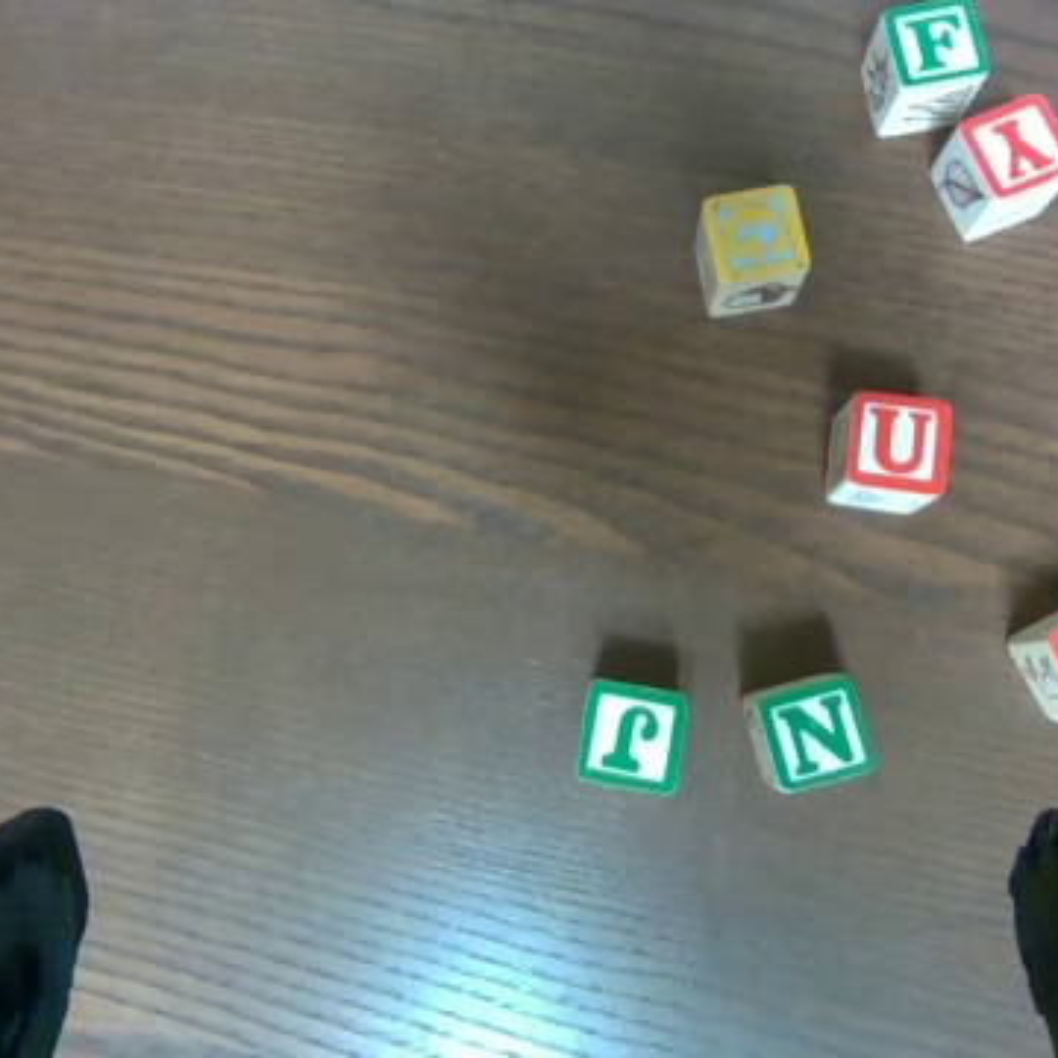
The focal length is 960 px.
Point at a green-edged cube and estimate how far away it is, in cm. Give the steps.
Location: (633, 715)
Edge pixels: (624, 789), (642, 684)
Apparent span = sqrt((642 - 624)^2 + (789 - 684)^2) = 107 px
Actual span ≈ 3.1 cm
Distance = focal length * actual span / apparent span = 960 * 3.1 / 107 = 27.8 cm
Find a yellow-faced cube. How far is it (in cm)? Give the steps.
Location: (750, 233)
Edge pixels: (742, 191), (761, 307)
Apparent span = sqrt((761 - 742)^2 + (307 - 191)^2) = 118 px
Actual span ≈ 3.8 cm
Distance = focal length * actual span / apparent span = 960 * 3.8 / 118 = 30.9 cm
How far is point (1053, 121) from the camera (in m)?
0.311
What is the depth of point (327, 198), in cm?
35.6
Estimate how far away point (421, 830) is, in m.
0.316
